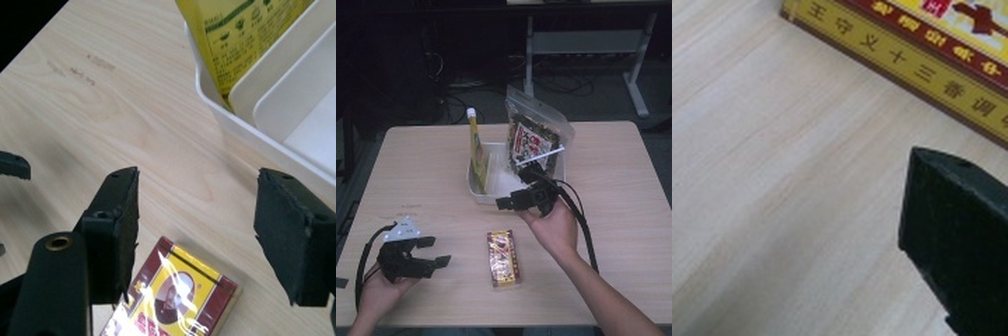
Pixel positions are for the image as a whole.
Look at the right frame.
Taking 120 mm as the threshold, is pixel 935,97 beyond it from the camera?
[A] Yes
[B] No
A
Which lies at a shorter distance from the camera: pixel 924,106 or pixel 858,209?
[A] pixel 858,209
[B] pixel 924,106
A
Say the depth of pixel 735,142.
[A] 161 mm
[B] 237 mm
A
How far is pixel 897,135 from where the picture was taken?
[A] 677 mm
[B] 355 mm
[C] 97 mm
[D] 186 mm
D
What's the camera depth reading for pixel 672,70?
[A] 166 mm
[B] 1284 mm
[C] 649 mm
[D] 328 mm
A
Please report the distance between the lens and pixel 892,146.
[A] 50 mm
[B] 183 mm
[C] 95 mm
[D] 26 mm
B
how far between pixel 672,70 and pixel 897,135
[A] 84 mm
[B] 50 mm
A
